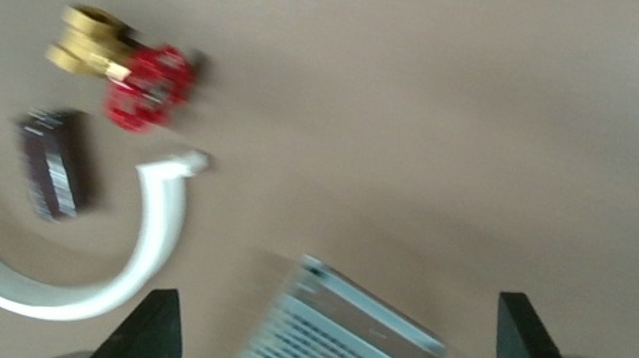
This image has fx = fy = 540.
### To slide the red valve to the nearest side edge of the photo, which way should it move, left or right?
Left

### Which side should I shove the red valve from, right or left, so it slides out of the frame across the more distant side edge?
Left

